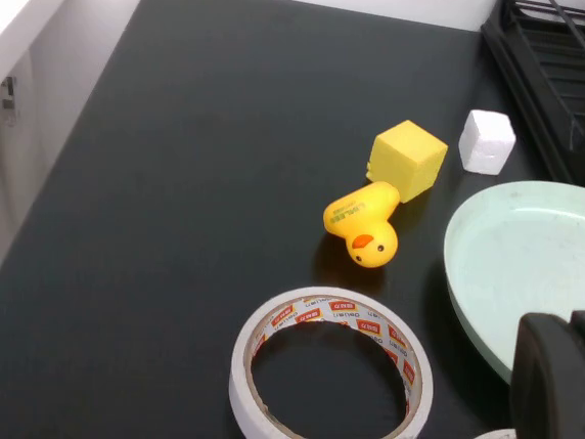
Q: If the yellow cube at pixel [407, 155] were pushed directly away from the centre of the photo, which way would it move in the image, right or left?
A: Right
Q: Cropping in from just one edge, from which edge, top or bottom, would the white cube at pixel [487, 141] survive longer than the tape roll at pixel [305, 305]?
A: Bottom
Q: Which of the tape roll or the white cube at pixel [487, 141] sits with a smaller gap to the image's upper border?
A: The white cube
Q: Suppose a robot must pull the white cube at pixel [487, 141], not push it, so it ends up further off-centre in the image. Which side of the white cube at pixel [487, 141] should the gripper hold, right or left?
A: Right
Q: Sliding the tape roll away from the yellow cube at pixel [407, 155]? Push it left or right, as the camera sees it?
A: Left
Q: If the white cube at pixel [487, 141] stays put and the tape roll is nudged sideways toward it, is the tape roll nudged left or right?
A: Right
